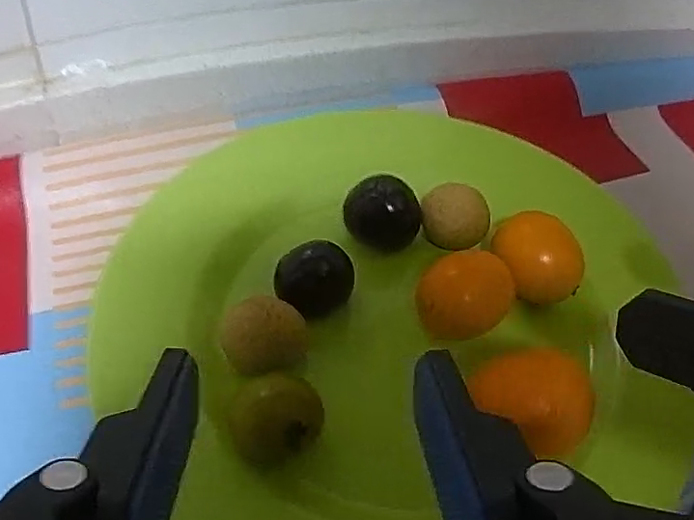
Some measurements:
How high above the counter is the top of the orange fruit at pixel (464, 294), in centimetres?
3.0
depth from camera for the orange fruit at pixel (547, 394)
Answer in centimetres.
15.1
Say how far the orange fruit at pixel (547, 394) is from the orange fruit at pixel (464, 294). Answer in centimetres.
4.7
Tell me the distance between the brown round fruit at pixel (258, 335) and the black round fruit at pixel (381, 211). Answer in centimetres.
6.9
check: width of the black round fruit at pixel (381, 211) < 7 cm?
Yes.
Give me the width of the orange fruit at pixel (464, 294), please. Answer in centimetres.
3.4
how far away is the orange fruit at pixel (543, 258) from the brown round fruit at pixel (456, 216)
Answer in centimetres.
3.8
